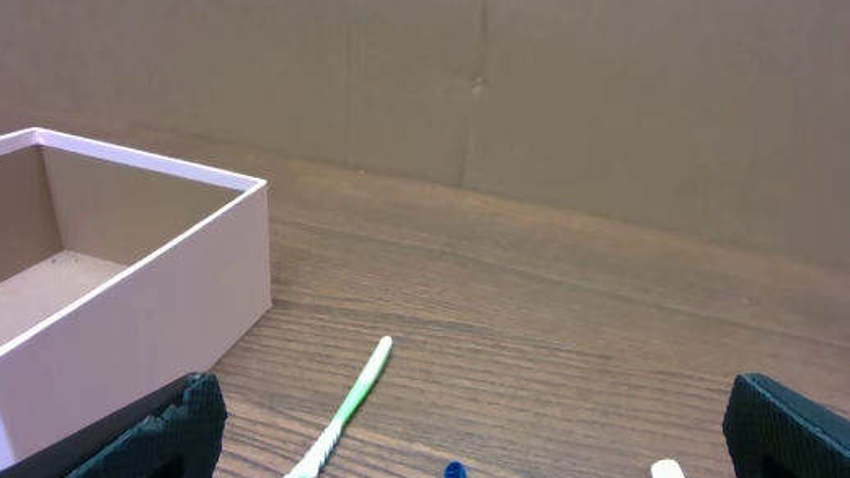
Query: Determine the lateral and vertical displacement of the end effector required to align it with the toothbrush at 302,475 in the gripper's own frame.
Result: 8.4 centimeters left and 16.3 centimeters down
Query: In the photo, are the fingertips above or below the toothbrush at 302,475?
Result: above
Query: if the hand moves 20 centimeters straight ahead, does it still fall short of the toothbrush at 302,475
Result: no
